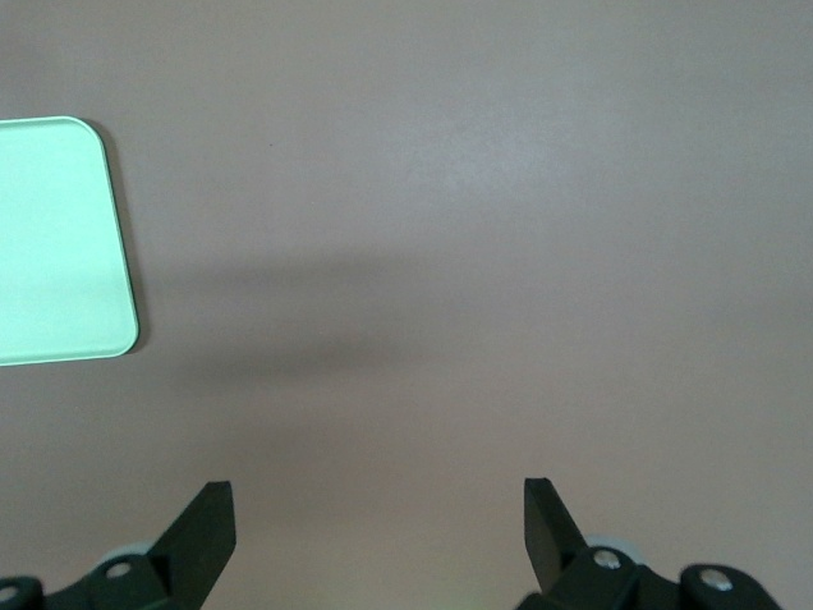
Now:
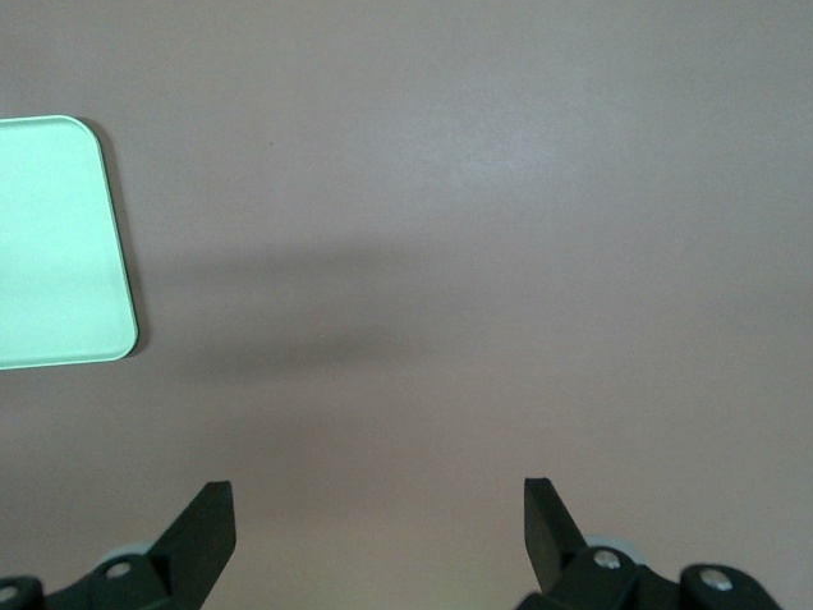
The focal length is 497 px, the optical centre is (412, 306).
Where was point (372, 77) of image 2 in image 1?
[369, 80]
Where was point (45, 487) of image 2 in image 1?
[44, 484]
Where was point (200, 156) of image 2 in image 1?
[201, 156]
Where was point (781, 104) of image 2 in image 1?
[763, 108]
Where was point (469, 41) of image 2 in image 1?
[463, 46]
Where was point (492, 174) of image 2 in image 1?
[486, 175]
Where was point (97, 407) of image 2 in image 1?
[97, 403]
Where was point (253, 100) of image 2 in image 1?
[253, 102]
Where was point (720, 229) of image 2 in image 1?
[706, 228]
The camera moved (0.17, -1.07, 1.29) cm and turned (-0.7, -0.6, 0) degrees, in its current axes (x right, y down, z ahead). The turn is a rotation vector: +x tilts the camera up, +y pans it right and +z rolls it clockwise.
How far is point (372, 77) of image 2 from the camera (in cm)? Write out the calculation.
In image 1: (369, 80)
Lens distortion: small
Without the rotation = (369, 80) rotated by (0.7, 0.6, 0) degrees = (374, 73)
Disparity in y = 73 − 77 = -4 px, too small to triangulate
Estimated depth ≈ 50.7 cm
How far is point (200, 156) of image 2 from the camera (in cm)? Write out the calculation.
In image 1: (201, 156)
Lens distortion: small
Without the rotation = (201, 156) rotated by (0.7, 0.6, 0) degrees = (206, 150)
Disparity in x = 206 − 200 = 6 px, too small to triangulate
Estimated depth ≈ 52.3 cm
